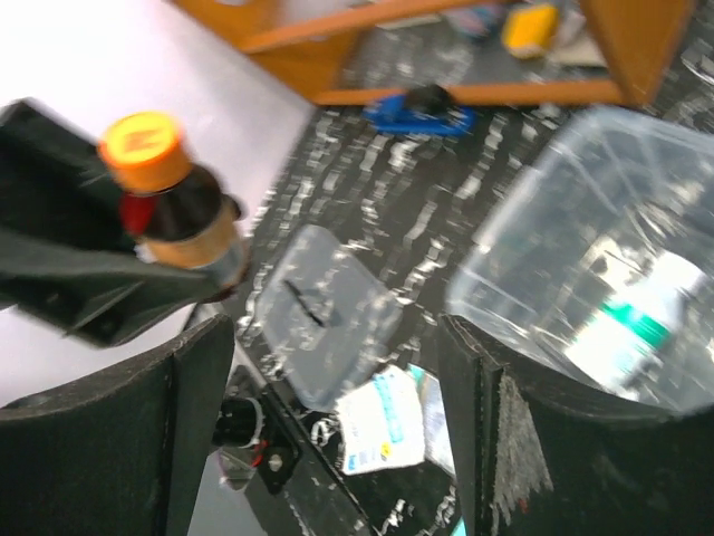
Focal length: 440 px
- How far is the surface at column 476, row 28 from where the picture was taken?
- 50.6 centimeters.
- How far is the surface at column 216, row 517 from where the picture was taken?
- 61.0 centimeters.
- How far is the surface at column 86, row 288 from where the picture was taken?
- 21.4 centimeters.
